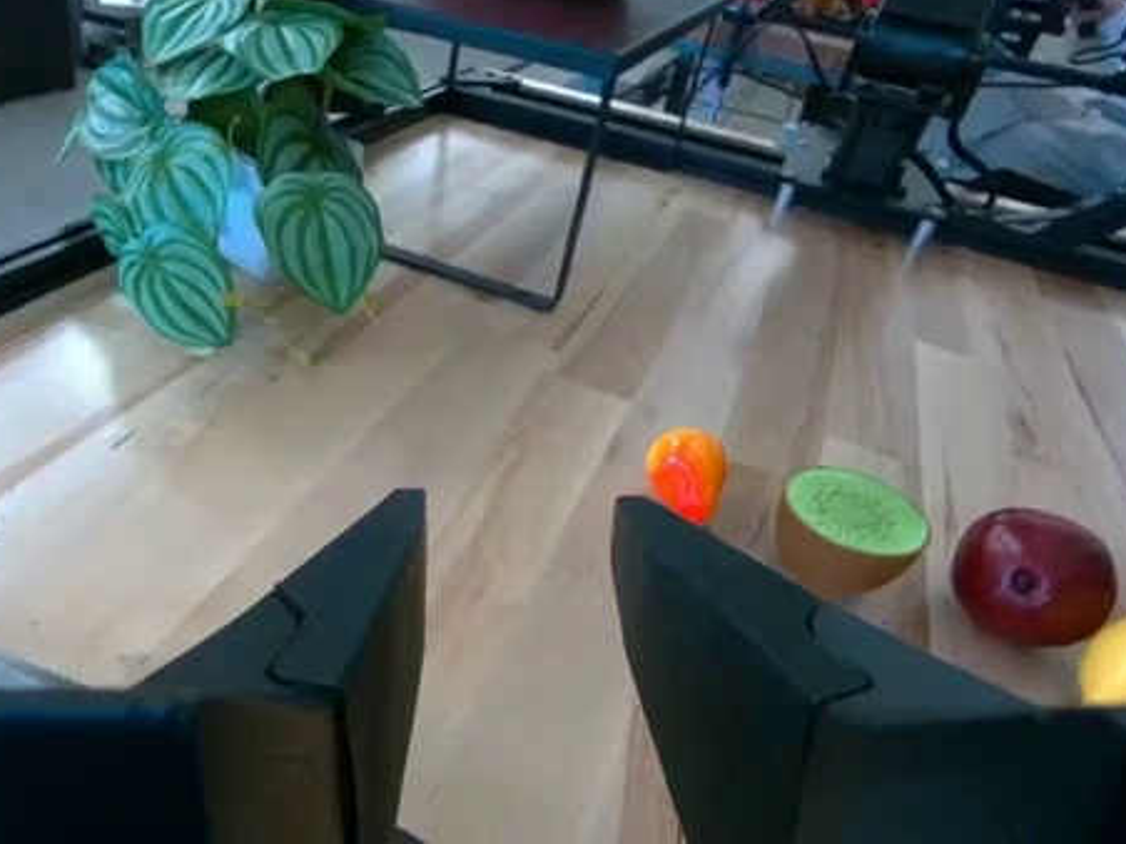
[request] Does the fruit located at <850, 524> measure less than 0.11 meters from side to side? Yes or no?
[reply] yes
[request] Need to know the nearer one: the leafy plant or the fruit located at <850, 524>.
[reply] fruit
